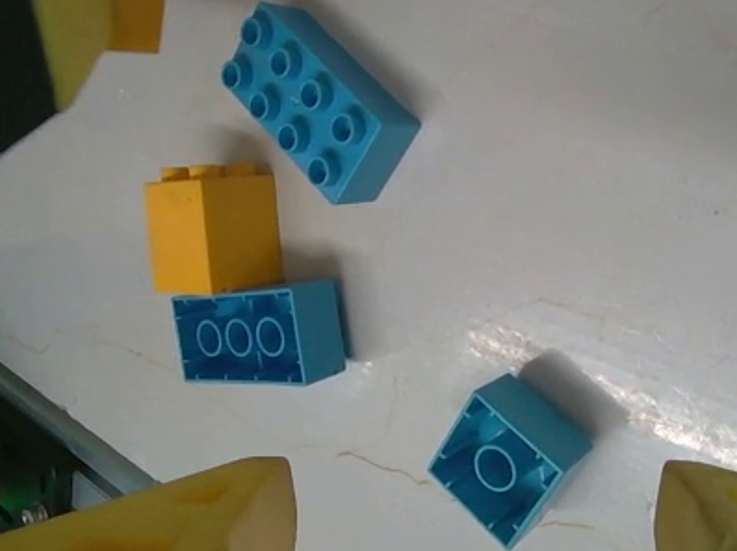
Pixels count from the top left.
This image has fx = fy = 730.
[request] Suppose the photo is turned upside down. Does the small blue lego at (511,462) end up nearer the top than the yellow cube at (214,229)?
[reply] yes
[request] Would the small blue lego at (511,462) have to shift right in the image to move horizontally toward the yellow cube at (214,229)?
[reply] no
[request] If the yellow cube at (214,229) were stacked directly on top of the small blue lego at (511,462), which way would the yellow cube at (214,229) have to shift sideways in the image: right or left?
[reply] right
